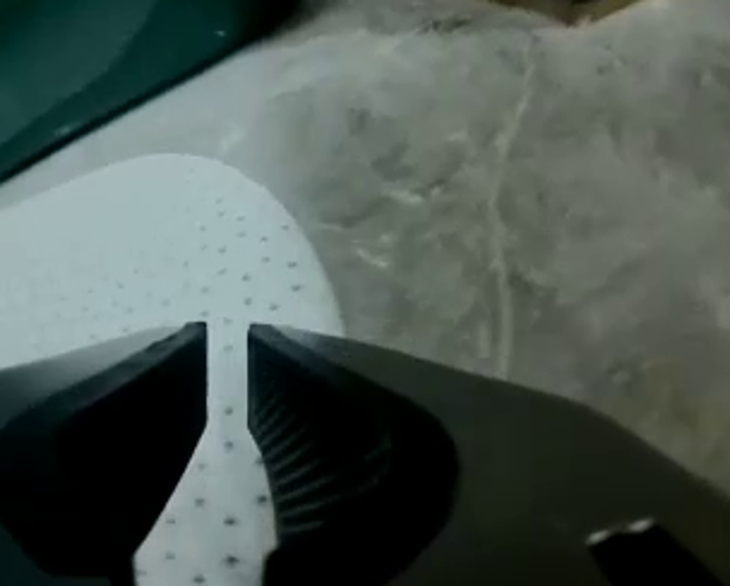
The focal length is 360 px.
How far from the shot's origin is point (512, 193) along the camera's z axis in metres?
0.181

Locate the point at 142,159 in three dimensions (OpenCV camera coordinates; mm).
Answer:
(-184, -104, 251)

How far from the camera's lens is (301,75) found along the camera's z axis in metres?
0.276

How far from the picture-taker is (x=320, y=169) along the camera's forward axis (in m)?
0.212

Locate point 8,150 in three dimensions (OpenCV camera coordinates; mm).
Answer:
(-399, -133, 258)

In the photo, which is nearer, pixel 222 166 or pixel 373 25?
pixel 222 166

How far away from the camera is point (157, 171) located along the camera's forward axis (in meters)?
0.237

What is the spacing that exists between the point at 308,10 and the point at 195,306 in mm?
410

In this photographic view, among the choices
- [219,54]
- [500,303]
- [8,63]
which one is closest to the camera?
[500,303]

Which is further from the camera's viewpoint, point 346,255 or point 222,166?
point 222,166

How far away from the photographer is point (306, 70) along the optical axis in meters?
0.279

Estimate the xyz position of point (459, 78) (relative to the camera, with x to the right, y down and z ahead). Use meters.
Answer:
(0.075, -0.141, 0.233)

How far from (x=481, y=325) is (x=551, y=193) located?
75 mm

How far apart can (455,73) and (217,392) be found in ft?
0.819

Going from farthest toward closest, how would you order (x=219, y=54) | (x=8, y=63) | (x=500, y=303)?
1. (x=219, y=54)
2. (x=8, y=63)
3. (x=500, y=303)

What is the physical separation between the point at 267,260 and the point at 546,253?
12.8 centimetres

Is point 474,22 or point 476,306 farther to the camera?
point 474,22

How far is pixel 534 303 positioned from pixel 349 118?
0.530 feet

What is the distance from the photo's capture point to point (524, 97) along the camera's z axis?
0.212 metres

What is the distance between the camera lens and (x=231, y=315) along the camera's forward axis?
0.163 m

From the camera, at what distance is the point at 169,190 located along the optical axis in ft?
0.728

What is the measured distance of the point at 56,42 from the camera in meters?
0.201

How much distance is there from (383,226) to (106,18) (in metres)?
0.330
